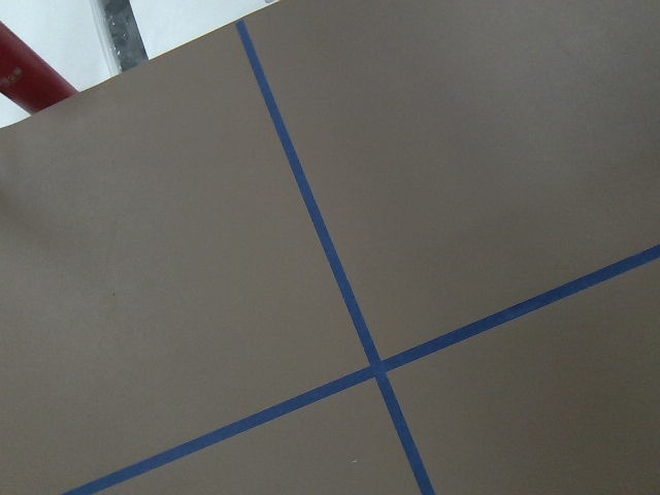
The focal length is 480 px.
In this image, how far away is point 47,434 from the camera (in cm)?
43.8

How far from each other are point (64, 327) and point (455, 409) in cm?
37.0

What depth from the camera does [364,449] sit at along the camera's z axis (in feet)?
1.286

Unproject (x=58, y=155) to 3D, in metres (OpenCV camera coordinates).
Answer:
(-0.295, -0.103, 0.519)

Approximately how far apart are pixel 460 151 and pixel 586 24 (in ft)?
0.585

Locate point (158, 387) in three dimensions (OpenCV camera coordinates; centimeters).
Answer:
(-15.6, 12.4, 43.3)

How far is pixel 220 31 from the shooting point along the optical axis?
0.528 m

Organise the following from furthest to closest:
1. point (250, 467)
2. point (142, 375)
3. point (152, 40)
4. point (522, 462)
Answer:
point (152, 40), point (142, 375), point (250, 467), point (522, 462)

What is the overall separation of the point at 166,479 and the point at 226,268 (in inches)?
7.43

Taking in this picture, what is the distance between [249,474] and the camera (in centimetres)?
40.1

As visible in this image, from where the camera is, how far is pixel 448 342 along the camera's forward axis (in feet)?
1.324

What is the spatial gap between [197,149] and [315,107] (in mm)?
128

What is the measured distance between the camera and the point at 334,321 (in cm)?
42.4

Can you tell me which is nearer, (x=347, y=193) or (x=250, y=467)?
(x=250, y=467)

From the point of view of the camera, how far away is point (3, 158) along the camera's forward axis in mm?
530

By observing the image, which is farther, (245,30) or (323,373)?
(245,30)

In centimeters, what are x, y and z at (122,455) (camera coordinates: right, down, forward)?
(-18.4, 18.1, 42.2)

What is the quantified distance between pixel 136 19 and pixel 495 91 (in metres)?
0.520

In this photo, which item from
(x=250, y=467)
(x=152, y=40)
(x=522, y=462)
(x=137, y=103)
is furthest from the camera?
(x=152, y=40)

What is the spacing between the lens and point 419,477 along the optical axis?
38.0cm

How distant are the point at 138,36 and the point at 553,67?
543 millimetres

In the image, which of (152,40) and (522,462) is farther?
(152,40)

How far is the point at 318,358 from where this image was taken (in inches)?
16.43
